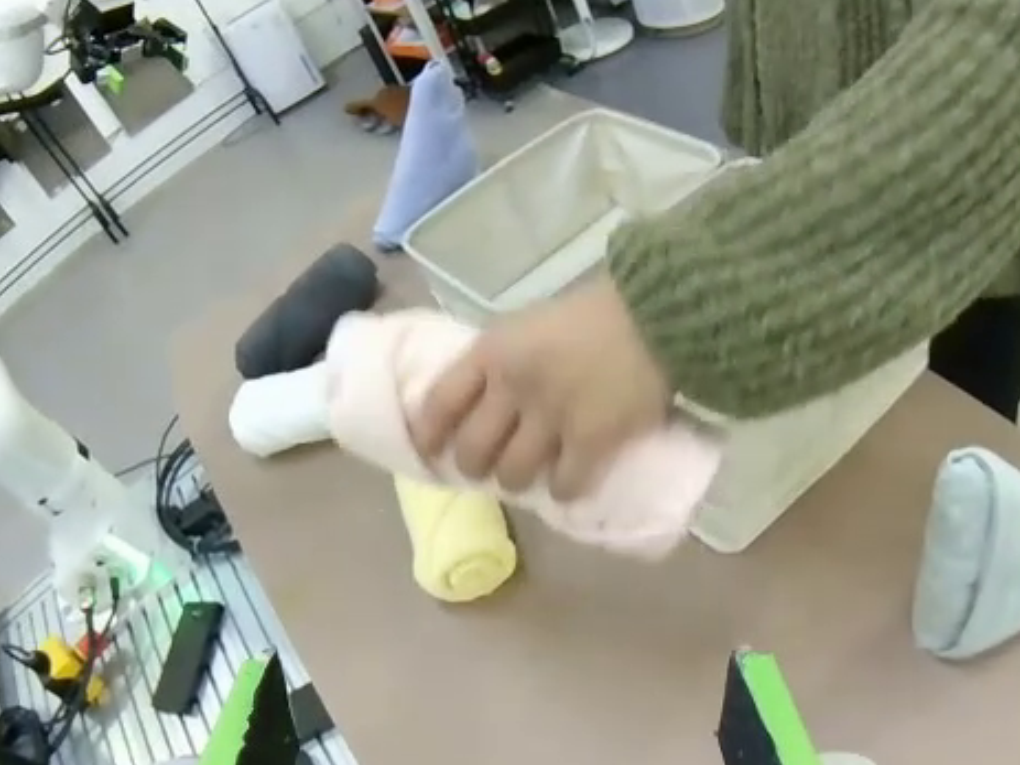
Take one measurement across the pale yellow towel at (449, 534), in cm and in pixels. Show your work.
Actual span ≈ 7.8 cm
Edges: (413, 542), (506, 523)
Span in the image = √((506 - 413)² + (542 - 523)²) = 95 px
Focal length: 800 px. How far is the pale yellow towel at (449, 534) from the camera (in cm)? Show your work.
Depth = focal length · actual span / span in the image = 800 · 7.8 / 95 = 65.7 cm
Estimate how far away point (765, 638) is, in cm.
56.5
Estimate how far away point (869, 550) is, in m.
0.57
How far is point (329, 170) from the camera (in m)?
3.22
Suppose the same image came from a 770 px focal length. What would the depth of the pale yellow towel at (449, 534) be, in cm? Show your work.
Depth = focal length · actual span / span in the image = 770 · 7.8 / 95 = 63.2 cm
